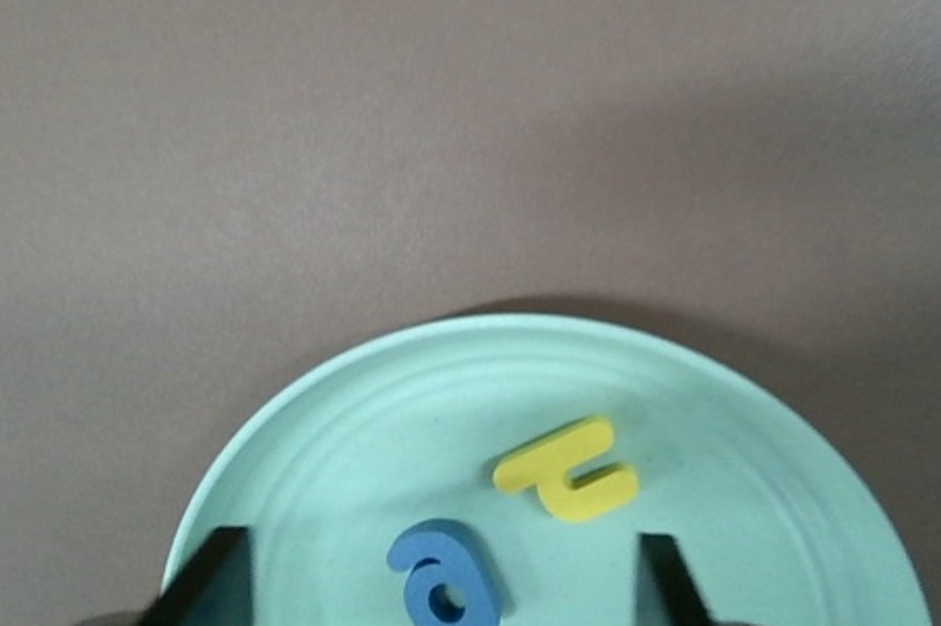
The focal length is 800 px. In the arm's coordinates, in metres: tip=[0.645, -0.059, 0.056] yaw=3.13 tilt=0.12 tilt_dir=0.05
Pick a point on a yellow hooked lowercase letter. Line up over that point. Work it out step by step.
Yellow hooked lowercase letter: at (565, 463)
Where the gripper would land: (481, 488)
Gap right in the picture ≈ 0.023 m
Gap up in the picture ≈ 0.009 m
Picture right, in the arm's axes = (cos(yaw), sin(yaw)) = (cos(3.13), sin(3.13)) = (-1.000, 0.012)
Picture up, in the arm's axes = (-sin(yaw), cos(yaw)) = (-0.012, -1.000)
Move = gap right × picture right + gap up × picture up = 0.023 × (-1.000, 0.012) + 0.009 × (-0.012, -1.000) = (-0.023, -0.009) m
Goal = tip + move = (0.645, -0.059) + (-0.023, -0.009) = (0.622, -0.068) m
Distance to move = √((-0.023)² + (-0.009)²) = 0.025 m
Already lined up (within 0.02 m)? 0.025 ≥ 0.02, so no
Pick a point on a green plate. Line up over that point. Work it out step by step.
Green plate: at (757, 523)
Where the gripper would land: (481, 488)
Gap right in the picture ≈ 0.073 m
Gap up in the picture ≈ -0.008 m
Picture right, in the arm's axes = (cos(yaw), sin(yaw)) = (cos(3.13), sin(3.13)) = (-1.000, 0.012)
Picture up, in the arm's axes = (-sin(yaw), cos(yaw)) = (-0.012, -1.000)
Move = gap right × picture right + gap up × picture up = 0.073 × (-1.000, 0.012) + (-0.008) × (-0.012, -1.000) = (-0.073, 0.009) m
Goal = tip + move = (0.645, -0.059) + (-0.073, 0.009) = (0.572, -0.050) m
Distance to move = √((-0.073)² + 0.009²) = 0.074 m
Already lined up (within 0.02 m)? 0.074 ≥ 0.02, so no
